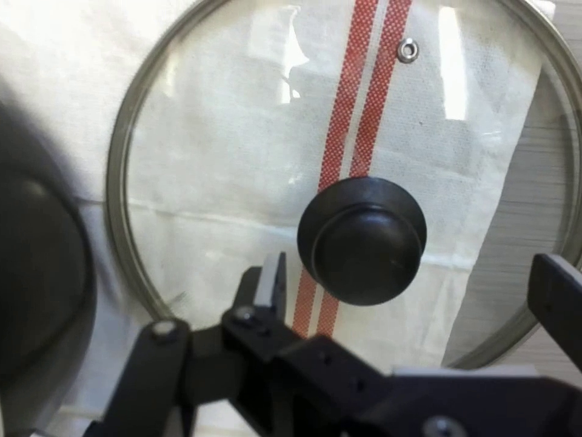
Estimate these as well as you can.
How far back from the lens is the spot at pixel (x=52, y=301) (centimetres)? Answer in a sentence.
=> The distance between the lens and the spot at pixel (x=52, y=301) is 19.2 centimeters.
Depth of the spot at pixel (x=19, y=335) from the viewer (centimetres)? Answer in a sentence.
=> The distance from the camera to the spot at pixel (x=19, y=335) is 17.0 centimeters.
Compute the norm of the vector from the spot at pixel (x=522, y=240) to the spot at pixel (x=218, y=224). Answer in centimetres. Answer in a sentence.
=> Going straight from the spot at pixel (x=522, y=240) to the spot at pixel (x=218, y=224) covers 16.6 centimeters.
